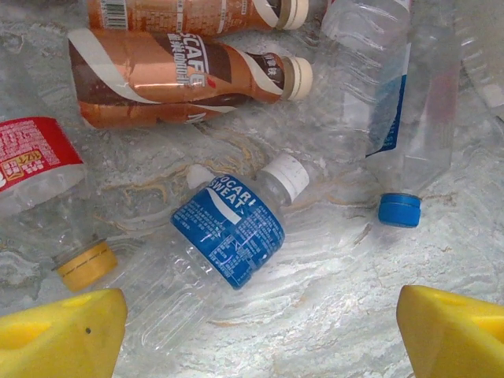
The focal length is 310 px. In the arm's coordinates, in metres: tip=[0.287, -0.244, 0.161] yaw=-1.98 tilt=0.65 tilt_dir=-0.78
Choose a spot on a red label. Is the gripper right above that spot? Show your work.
Red label: at (35, 147)
Going straight down, the gripper lands at: (220, 274)
Gap right in the image ≈ -0.097 m
Gap up in the image ≈ 0.066 m
Image right, in the arm's axes = (cos(yaw), sin(yaw)) = (cos(-1.98), sin(-1.98)) = (-0.398, -0.917)
Image up, in the arm's axes = (-sin(yaw), cos(yaw)) = (0.917, -0.398)
Move = gap right × image right + gap up × image up = -0.097 × (-0.398, -0.917) + 0.066 × (0.917, -0.398) = (0.099, 0.063) m
Goal = tip + move = (0.287, -0.244) + (0.099, 0.063) = (0.386, -0.181) m
Distance to move = √(0.099² + 0.063²) = 0.117 m
Lined up (within 0.02 m)? 0.117 ≥ 0.02, so no
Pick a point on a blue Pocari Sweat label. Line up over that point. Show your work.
Blue Pocari Sweat label: at (226, 220)
Going straight down, the gripper lands at: (220, 274)
Gap right in the image ≈ 0.003 m
Gap up in the image ≈ 0.030 m
Image right, in the arm's axes = (cos(yaw), sin(yaw)) = (cos(-1.98), sin(-1.98)) = (-0.398, -0.917)
Image up, in the arm's axes = (-sin(yaw), cos(yaw)) = (0.917, -0.398)
Move = gap right × image right + gap up × image up = 0.003 × (-0.398, -0.917) + 0.030 × (0.917, -0.398) = (0.026, -0.015) m
Goal = tip + move = (0.287, -0.244) + (0.026, -0.015) = (0.313, -0.259) m
Distance to move = √(0.026² + (-0.015)²) = 0.030 m
Lined up before moving (within 0.02 m)? 0.030 ≥ 0.02, so no
